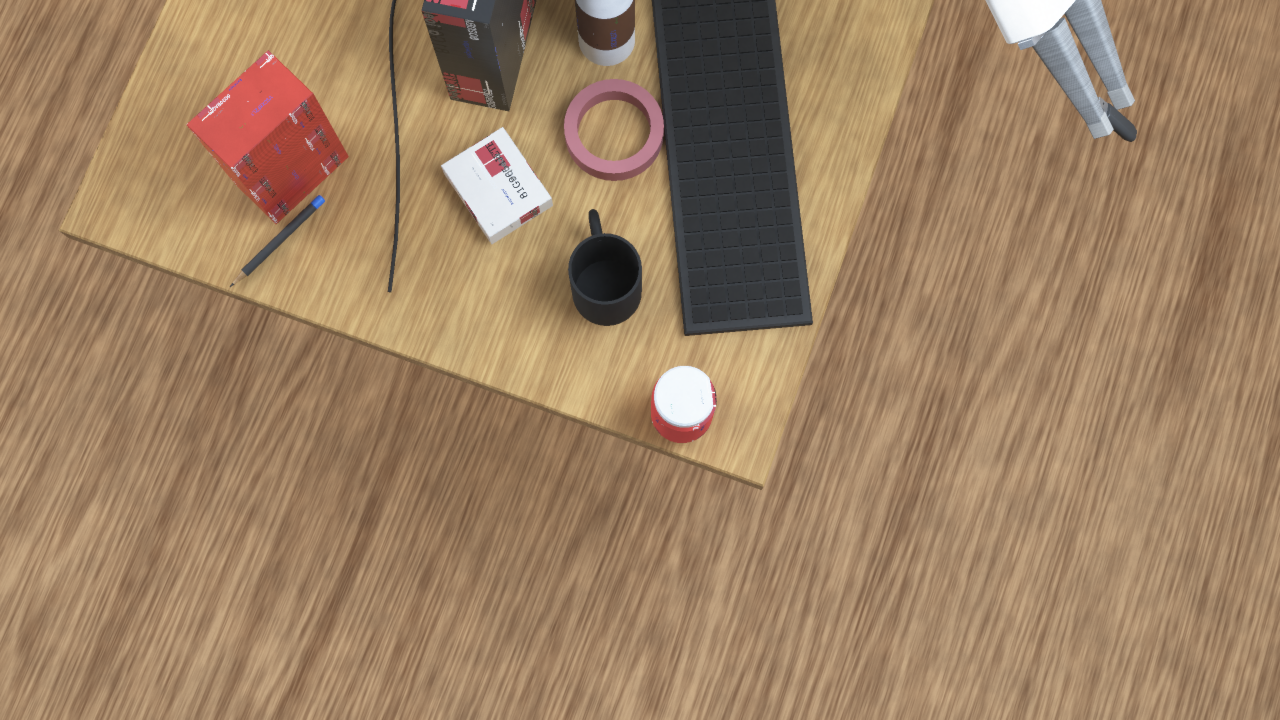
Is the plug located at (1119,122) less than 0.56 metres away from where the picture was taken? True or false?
False.
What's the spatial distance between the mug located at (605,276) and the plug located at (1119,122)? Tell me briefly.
Around 0.55 metres, point to point.
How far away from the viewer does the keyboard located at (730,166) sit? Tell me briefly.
It's about 1.52 metres away.
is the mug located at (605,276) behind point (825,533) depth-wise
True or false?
False.
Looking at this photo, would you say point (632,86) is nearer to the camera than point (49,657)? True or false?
True.
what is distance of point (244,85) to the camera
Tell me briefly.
It's 1.37 metres away.
